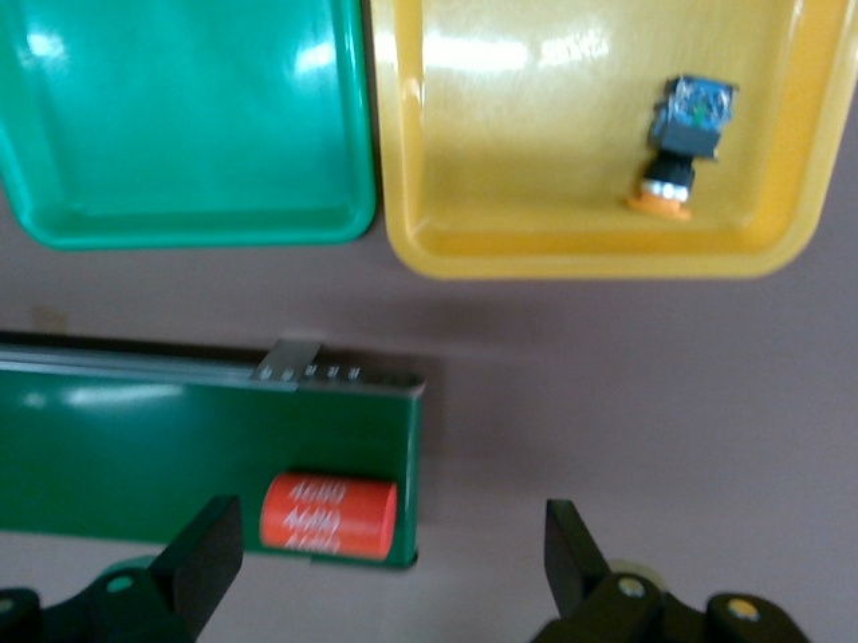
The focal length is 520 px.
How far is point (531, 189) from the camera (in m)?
0.345
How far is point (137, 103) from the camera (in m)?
0.343
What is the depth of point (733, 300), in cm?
36.2
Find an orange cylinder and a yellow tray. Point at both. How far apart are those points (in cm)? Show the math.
Orange cylinder: pixel (319, 515), depth ~ 35.0 cm
Yellow tray: pixel (516, 103), depth ~ 32.5 cm
Offset in the image plane ~ 29.8 cm
Depth offset = 35.0 - 32.5 = 2.5 cm
Total distance = sqrt(offset in the image plane**2 + depth offset**2) = sqrt(29.8**2 + 2.5**2) = 29.9 cm
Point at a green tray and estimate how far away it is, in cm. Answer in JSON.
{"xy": [165, 121], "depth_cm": 34.5}
